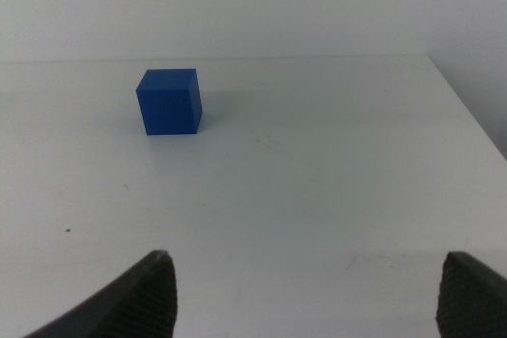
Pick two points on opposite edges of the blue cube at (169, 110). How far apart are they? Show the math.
Real size ≈ 6.8 cm
Endpoints: (169, 69), (169, 134)
Size in pixels = 134 − 69 = 65 px
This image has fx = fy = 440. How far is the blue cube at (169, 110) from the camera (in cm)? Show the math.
Distance = focal length × real size / size in pixels = 440 × 6.8 / 65 = 46.0 cm
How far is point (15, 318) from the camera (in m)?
0.281
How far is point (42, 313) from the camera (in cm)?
28.4
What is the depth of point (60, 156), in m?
0.427
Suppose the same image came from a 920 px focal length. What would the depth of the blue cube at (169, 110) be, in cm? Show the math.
Distance = focal length × real size / size in pixels = 920 × 6.8 / 65 = 96.2 cm
